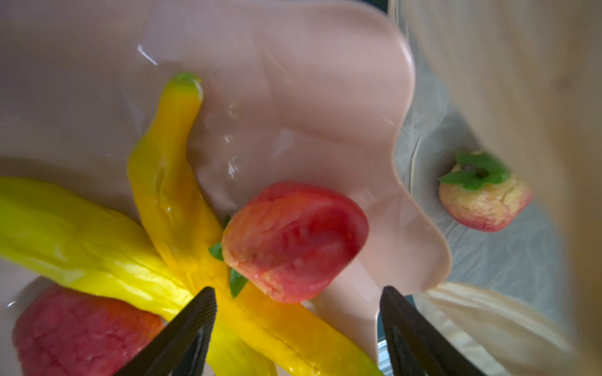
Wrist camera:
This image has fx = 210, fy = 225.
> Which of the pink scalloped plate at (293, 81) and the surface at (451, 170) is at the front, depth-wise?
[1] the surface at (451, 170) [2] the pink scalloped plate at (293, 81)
2
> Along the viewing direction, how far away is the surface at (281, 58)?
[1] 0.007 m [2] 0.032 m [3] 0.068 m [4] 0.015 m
3
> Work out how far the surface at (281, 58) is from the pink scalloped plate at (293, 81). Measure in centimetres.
0.8 cm
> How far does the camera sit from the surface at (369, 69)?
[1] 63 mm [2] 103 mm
1
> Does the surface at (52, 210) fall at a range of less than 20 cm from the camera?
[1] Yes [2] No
1
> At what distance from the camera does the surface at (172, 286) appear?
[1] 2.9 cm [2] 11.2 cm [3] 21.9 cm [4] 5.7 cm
2
